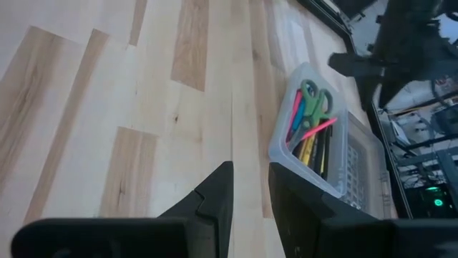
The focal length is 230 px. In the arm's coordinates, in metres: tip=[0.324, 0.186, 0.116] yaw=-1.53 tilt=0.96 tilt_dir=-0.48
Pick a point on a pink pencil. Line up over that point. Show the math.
Pink pencil: pixel (331, 121)
Spot straight below the gripper: (153, 202)
Offset right in the image ≈ 0.309 m
Offset up in the image ≈ 0.171 m
Image right, in the arm's axes = (cos(yaw), sin(yaw)) = (cos(-1.53), sin(-1.53)) = (0.041, -0.999)
Image up, in the arm's axes = (-sin(yaw), cos(yaw)) = (0.999, 0.041)
Move = offset right * image right + offset up * image up = 0.309 * (0.041, -0.999) + 0.171 * (0.999, 0.041) = (0.183, -0.302) m
New position = tip + move = (0.324, 0.186) + (0.183, -0.302) = (0.507, -0.116) m
Length of the move = sqrt(0.183^2 + (-0.302)^2) = 0.353 m
Already lined up (within 0.02 m)? 0.353 >= 0.02, so no
